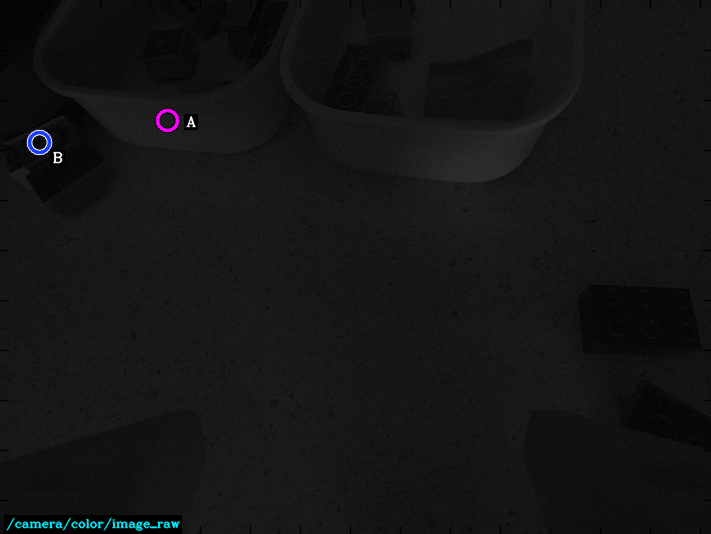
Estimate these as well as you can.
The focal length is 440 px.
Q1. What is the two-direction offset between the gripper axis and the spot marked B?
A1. Left: 0.230 m; up: 0.018 m

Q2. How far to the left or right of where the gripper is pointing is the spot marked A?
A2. Left: 0.119 m

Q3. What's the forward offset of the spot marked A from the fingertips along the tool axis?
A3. Approx. 0.210 m

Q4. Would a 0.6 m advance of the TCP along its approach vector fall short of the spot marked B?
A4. No

